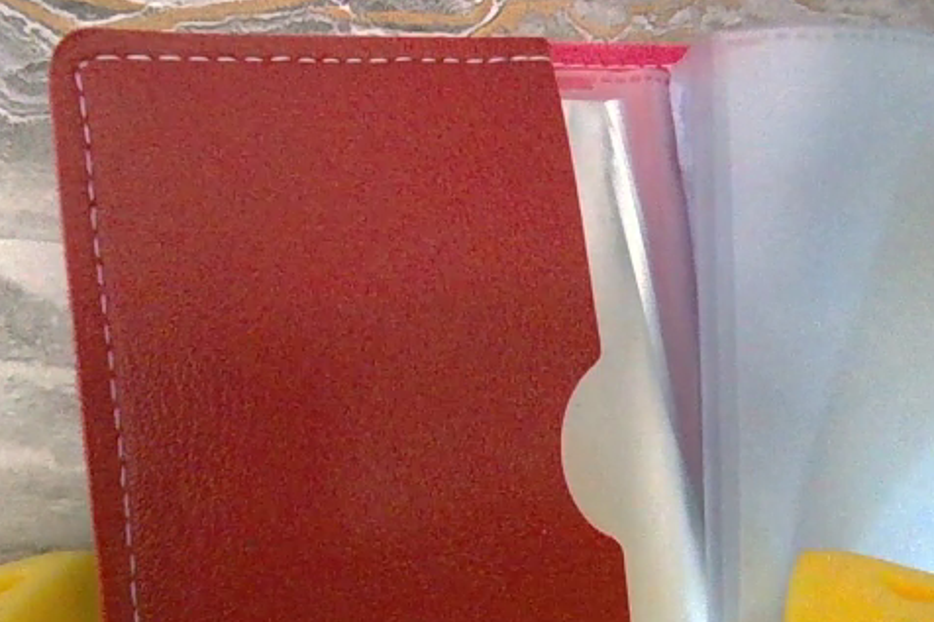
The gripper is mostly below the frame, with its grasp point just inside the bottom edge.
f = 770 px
hand lateral shift for the red cover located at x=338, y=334: Left 12 mm.
wrist cam up-down from the gripper axis to the red cover: Up 32 mm.
the red cover distance from lens: 85 mm.
